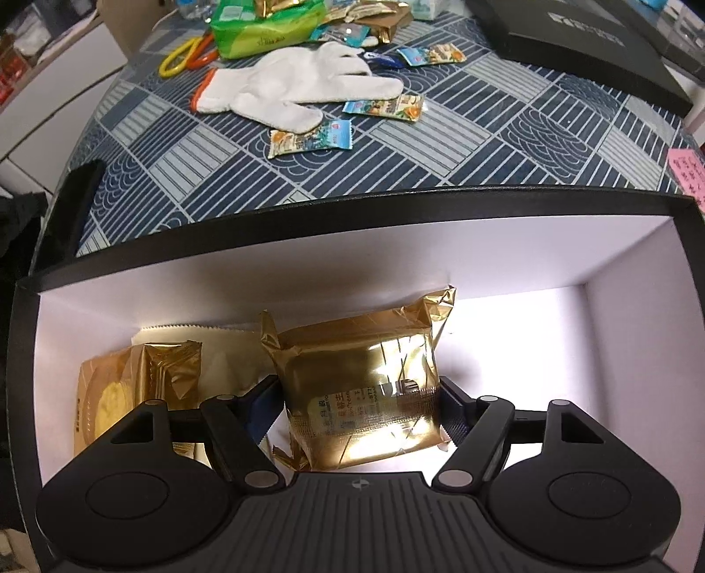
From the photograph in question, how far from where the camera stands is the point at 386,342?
0.119 metres

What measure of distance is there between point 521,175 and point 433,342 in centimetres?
17.2

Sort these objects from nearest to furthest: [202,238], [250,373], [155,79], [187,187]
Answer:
[202,238]
[250,373]
[187,187]
[155,79]

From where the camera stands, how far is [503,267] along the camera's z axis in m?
0.142

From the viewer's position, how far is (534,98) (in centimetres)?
24.4

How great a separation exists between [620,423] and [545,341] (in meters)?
0.077

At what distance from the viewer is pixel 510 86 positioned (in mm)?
250

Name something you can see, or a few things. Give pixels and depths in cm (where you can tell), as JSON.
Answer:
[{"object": "black flat box", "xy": [573, 44]}, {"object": "green pack", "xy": [264, 26], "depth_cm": 24.6}, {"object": "gold foil packet", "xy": [357, 378], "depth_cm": 11.7}, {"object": "white glove", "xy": [299, 92], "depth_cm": 24.6}]

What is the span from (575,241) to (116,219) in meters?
0.346

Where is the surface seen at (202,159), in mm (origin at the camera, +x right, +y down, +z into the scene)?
(-139, -127, 247)

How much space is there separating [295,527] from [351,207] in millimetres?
81

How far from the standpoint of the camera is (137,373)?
0.112 metres

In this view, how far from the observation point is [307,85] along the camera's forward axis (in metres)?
0.247

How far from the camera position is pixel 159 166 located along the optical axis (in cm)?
25.2

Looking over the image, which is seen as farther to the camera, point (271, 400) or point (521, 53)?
point (521, 53)

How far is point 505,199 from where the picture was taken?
0.092 metres

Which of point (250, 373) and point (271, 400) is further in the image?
point (250, 373)

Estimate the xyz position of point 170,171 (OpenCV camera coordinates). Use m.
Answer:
(-0.173, -0.120, 0.247)
